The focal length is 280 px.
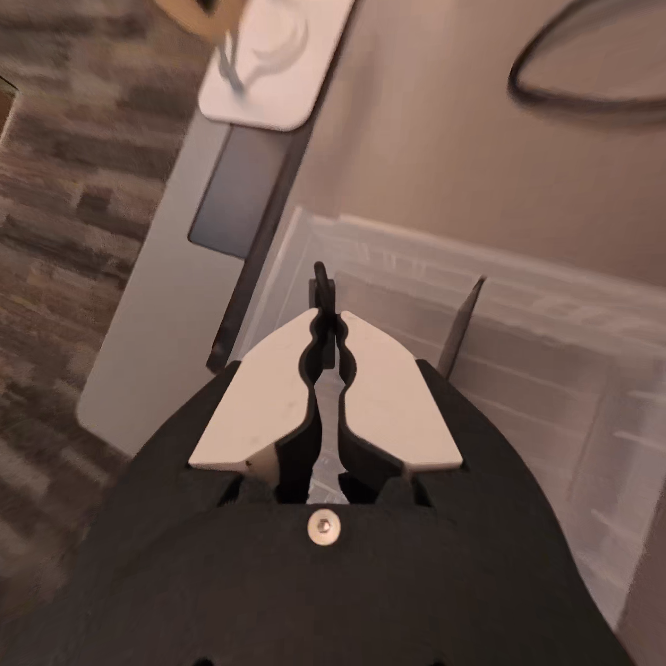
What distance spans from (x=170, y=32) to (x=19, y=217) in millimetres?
1286

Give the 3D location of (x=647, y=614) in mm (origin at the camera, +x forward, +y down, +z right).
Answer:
(213, 214, 239)

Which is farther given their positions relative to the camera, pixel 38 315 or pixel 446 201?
pixel 38 315

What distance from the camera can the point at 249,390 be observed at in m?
0.08

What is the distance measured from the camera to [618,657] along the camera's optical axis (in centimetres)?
4.0

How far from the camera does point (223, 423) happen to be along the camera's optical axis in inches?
2.90

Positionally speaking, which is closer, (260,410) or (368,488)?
(260,410)

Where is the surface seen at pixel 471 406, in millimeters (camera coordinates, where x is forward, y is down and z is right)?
(78, 21, 39)

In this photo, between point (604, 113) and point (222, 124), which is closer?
point (604, 113)

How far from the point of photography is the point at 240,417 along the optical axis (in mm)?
75

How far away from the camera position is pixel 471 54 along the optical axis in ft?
0.97

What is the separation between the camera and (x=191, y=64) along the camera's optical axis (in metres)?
1.36

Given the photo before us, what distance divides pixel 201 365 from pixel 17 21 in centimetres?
308.1

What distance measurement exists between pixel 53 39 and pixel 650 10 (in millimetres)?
2802

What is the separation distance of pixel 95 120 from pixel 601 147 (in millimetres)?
2173

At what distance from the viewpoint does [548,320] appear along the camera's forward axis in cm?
22.6

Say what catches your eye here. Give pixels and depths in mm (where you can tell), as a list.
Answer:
- dark divider (461, 324)
- box (504, 324): 260 mm
- thin black cable (322, 284)

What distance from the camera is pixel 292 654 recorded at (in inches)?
1.48
